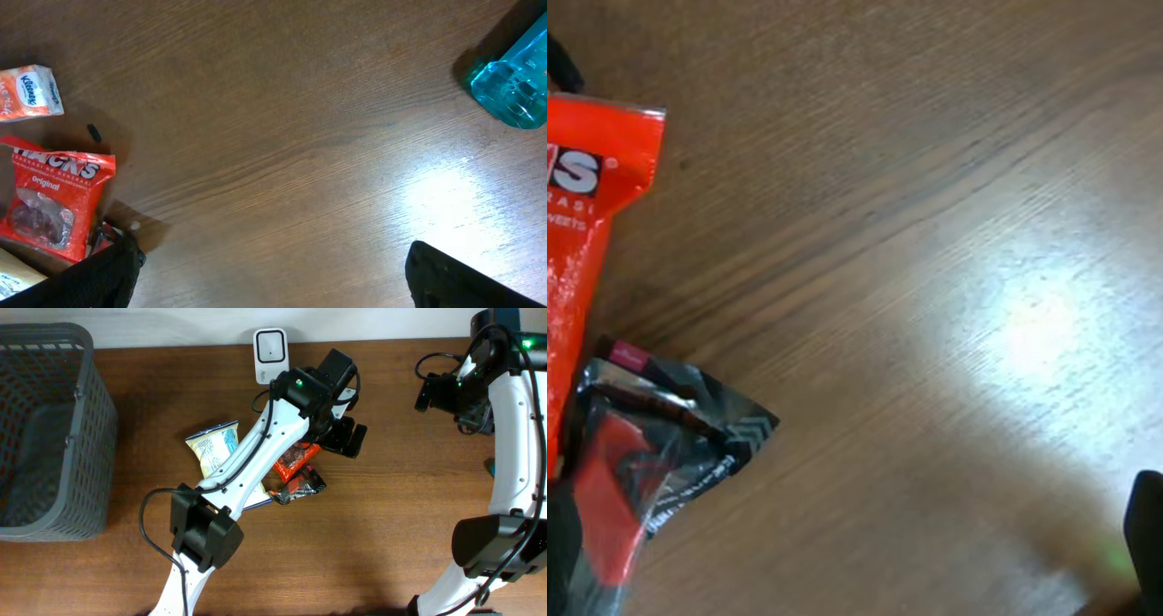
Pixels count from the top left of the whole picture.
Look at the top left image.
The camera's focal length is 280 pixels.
The forward offset of the teal bottle at x=513, y=81 from the gripper's fingertips along the gripper's pointing direction is 20 cm.
The arm's lateral step to align the jaws with the teal bottle at x=513, y=81 is 23 cm to the right.
To line up with the small orange tissue pack at x=31, y=90, the gripper must shift left.
Looking through the camera, the small orange tissue pack at x=31, y=90 is about 29 cm away.
In the end effector frame, the vertical misalignment between the approach axis and the teal bottle at x=513, y=81 is 2 cm up.
